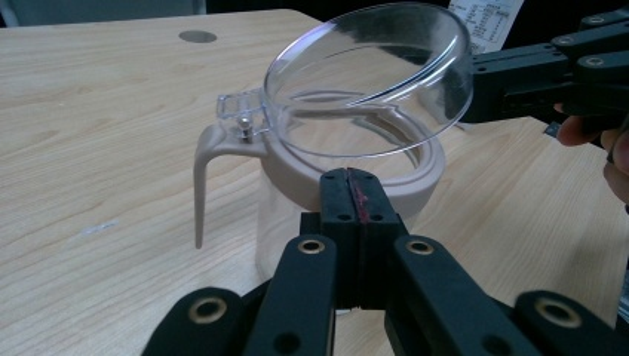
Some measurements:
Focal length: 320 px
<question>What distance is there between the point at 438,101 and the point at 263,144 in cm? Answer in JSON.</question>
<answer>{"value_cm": 6.7}</answer>
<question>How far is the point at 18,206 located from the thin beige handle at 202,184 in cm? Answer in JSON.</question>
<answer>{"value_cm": 13.9}</answer>
